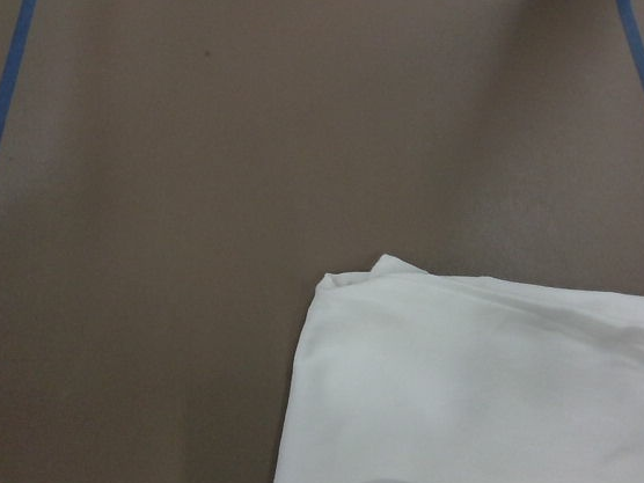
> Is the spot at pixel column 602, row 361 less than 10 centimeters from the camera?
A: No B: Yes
A
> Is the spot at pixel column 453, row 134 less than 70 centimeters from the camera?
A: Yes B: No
A
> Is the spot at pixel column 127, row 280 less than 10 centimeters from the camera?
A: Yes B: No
B
